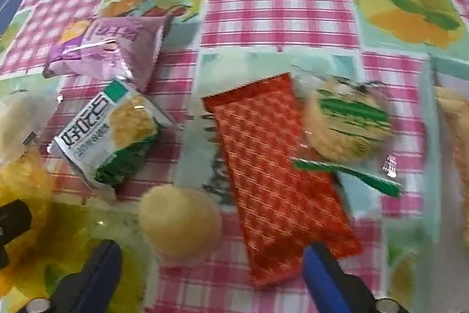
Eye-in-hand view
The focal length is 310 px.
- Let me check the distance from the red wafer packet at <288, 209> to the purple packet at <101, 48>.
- 16.8 cm
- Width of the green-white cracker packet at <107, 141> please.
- 6.2 cm
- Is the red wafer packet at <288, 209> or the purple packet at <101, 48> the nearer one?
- the red wafer packet
